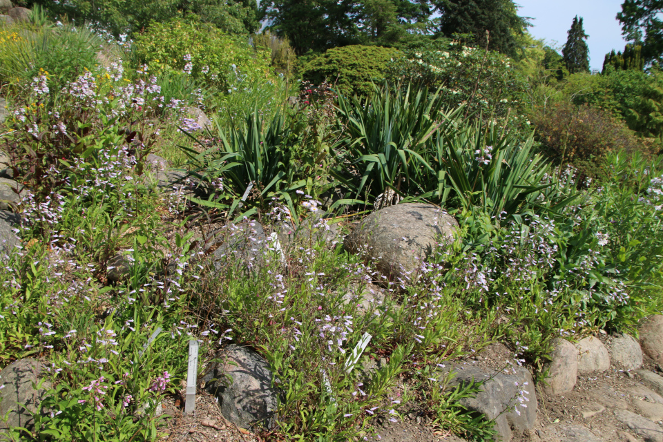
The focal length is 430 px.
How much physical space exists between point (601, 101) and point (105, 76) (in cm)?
1797

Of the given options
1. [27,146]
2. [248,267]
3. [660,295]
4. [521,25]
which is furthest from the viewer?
[521,25]

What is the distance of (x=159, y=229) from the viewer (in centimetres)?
306

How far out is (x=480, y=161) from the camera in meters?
4.19

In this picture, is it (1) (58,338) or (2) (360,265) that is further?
(2) (360,265)

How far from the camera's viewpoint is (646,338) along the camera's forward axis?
166 inches

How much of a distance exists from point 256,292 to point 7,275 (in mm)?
1387

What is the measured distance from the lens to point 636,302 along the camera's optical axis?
13.0 feet

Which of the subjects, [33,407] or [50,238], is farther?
[50,238]

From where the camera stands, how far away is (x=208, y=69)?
805 cm

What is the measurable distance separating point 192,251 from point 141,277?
36 centimetres

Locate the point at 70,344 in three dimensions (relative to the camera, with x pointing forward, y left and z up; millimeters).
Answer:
(2137, 1307, -616)

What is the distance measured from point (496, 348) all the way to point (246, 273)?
6.60 feet

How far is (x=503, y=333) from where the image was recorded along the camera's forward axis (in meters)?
3.44

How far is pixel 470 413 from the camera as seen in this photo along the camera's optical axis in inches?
104

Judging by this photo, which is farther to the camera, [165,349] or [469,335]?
[469,335]

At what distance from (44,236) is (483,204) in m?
3.74

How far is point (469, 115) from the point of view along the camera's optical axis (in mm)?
4934

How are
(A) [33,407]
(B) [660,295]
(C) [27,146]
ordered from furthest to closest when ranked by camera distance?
(B) [660,295] → (C) [27,146] → (A) [33,407]

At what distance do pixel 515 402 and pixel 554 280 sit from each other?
1.43 m

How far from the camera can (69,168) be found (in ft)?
11.3

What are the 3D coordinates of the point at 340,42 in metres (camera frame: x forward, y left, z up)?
(26.72, -0.58, 11.16)

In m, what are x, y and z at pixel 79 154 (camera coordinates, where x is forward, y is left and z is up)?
(3.40, 2.01, 0.53)
